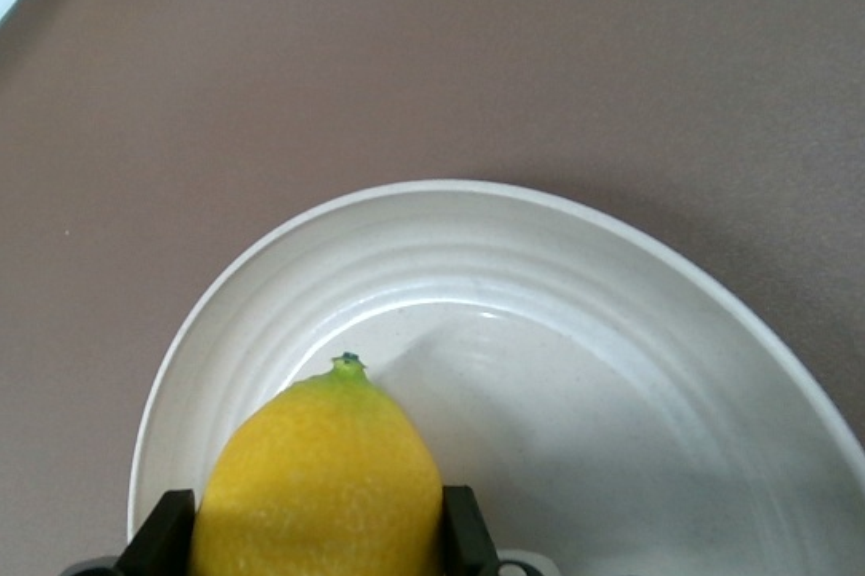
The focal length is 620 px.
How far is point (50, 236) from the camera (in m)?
0.274
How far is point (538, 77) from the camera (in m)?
0.170
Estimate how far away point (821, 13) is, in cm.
13.9
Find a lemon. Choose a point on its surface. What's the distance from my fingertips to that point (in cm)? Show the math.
Where the fingertips would meet: at (319, 511), depth: about 16.4 cm
Lemon: at (316, 514), depth: about 12.8 cm
Forward = object depth - fingertip depth = 12.8 - 16.4 = -3.6 cm
Right of the fingertips: about 0.2 cm
Down from the fingertips: about -1.2 cm
Straight-line distance = sqrt(forward^2 + right^2 + down^2) = sqrt((-3.6)^2 + 0.2^2 + (-1.2)^2) = 3.8 cm
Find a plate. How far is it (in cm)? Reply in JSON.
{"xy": [612, 382], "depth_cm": 14.7}
